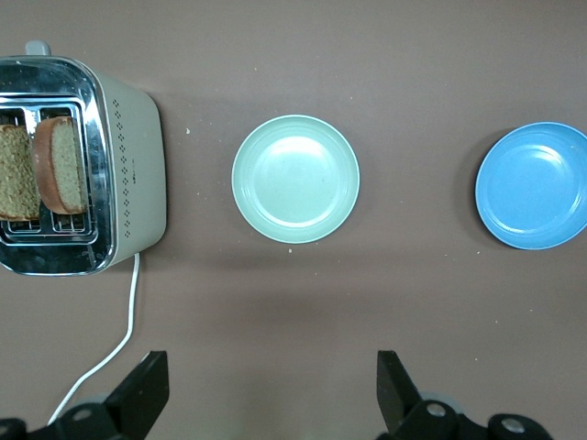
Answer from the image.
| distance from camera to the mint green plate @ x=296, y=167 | 22.2 inches |
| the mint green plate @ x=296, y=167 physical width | 7.8 inches |
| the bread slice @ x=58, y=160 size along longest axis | 3.9 inches |
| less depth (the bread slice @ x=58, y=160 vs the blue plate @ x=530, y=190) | the bread slice |
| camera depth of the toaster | 15.1 inches |
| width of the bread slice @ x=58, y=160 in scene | 2.0 inches |
